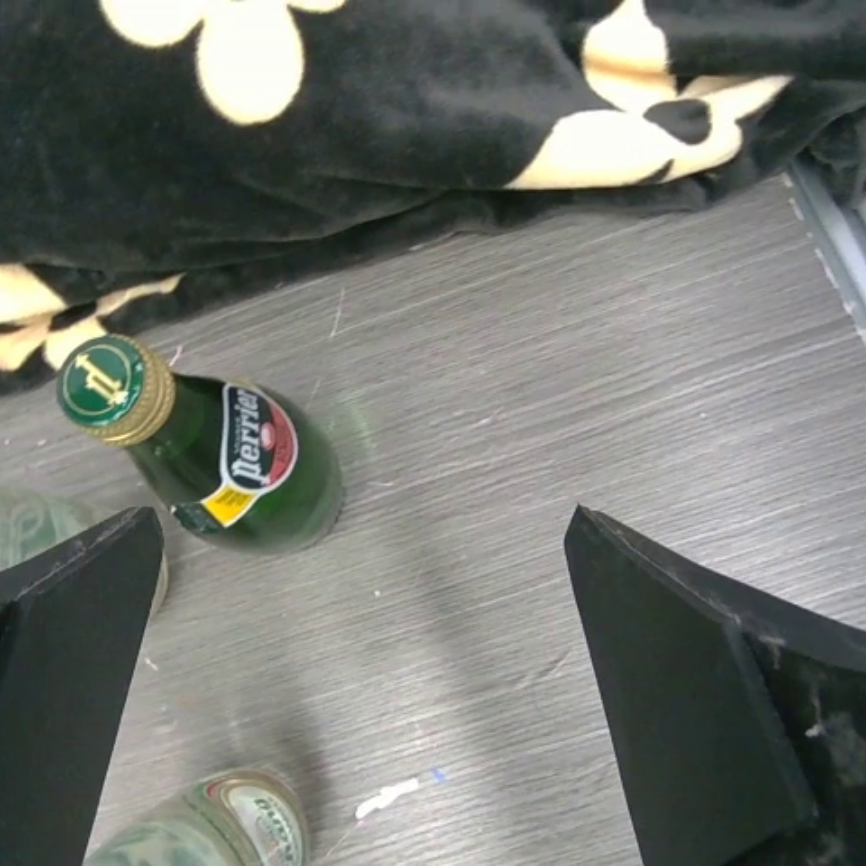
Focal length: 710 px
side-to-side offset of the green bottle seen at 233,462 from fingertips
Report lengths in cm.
Left by 4.3 cm
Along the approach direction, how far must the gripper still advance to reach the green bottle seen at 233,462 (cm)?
6.1 cm
